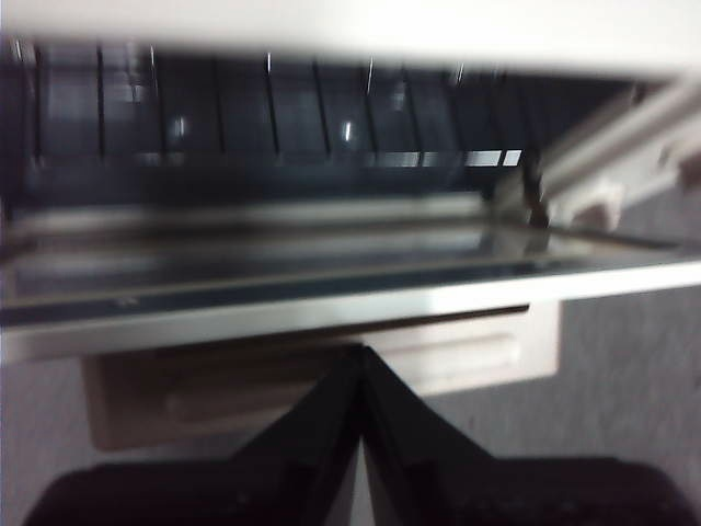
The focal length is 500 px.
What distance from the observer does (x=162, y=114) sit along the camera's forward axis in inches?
8.67

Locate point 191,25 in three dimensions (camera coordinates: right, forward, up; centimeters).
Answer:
(-3.5, 10.4, 5.0)

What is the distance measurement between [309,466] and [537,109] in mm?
227

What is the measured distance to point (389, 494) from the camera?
3.44 inches

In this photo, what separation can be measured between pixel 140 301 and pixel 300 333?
5.4 cm

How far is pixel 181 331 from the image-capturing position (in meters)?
0.123

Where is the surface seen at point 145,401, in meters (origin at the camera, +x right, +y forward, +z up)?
(-0.071, 0.167, -0.046)

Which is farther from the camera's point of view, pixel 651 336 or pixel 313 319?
pixel 651 336

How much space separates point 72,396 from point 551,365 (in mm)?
228

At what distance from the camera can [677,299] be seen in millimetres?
363

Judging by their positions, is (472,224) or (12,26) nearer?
(12,26)

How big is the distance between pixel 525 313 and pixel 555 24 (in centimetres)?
9.5

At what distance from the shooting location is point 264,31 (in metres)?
0.108

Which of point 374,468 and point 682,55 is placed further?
point 682,55

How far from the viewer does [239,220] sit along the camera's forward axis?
0.733 feet

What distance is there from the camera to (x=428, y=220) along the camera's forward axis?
0.846 feet

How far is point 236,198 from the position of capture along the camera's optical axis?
0.226 metres
